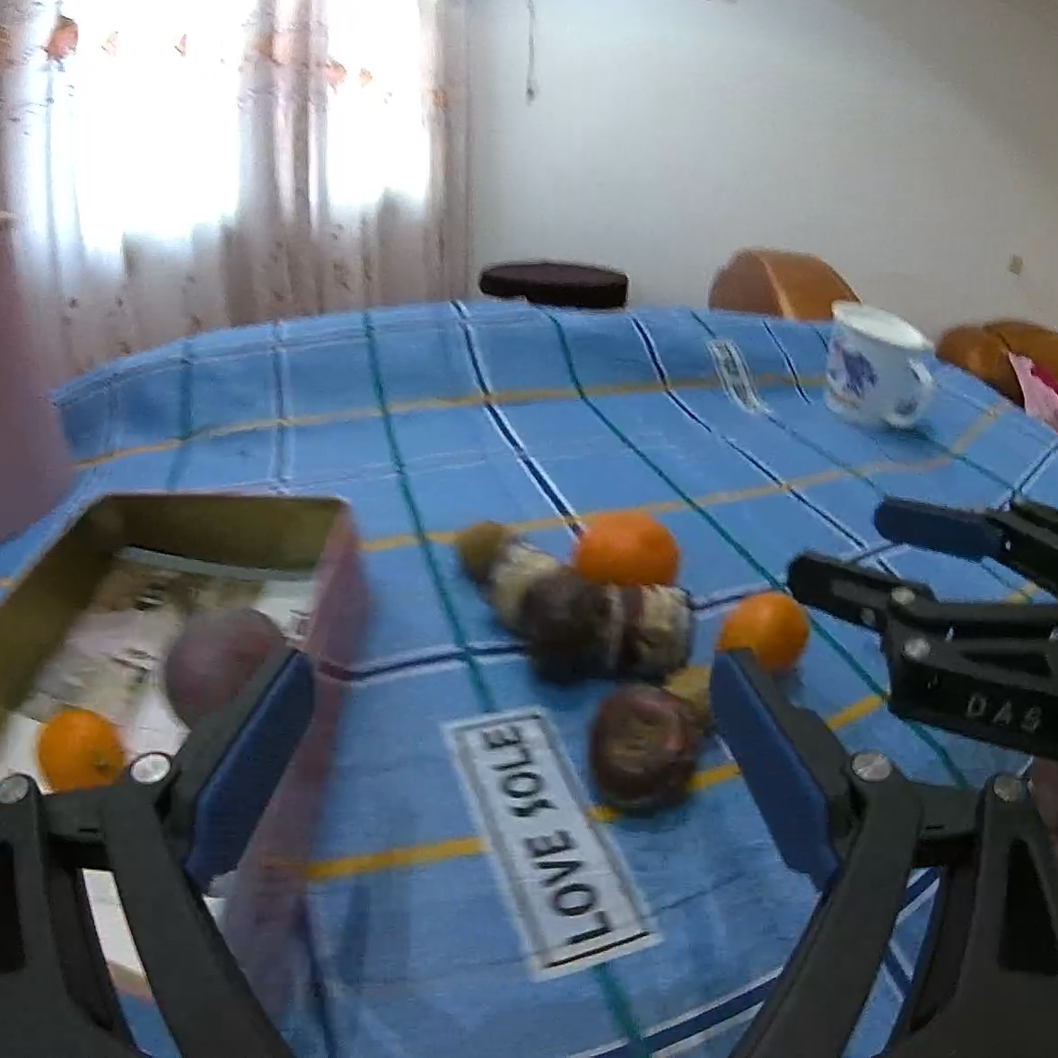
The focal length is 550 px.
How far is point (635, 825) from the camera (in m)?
0.149
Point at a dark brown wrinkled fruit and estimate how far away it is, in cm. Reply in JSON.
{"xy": [642, 736], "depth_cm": 15.6}
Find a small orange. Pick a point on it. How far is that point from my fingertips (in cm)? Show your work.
Where the fingertips would meet: pixel (508, 648), depth ≈ 13.1 cm
Small orange: pixel (622, 545), depth ≈ 22.6 cm
Ahead = object depth - fingertip depth = 22.6 - 13.1 = 9.5 cm
Right of the fingertips ≈ 4.8 cm
Down from the fingertips ≈ -1.8 cm
Total distance = √(ahead² + right² + down²) = √(9.5² + 4.8² + (-1.8)²) = 10.8 cm
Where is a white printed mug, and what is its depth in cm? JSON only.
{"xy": [876, 375], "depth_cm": 40.2}
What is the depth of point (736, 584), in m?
0.250
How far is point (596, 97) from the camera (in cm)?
196.9
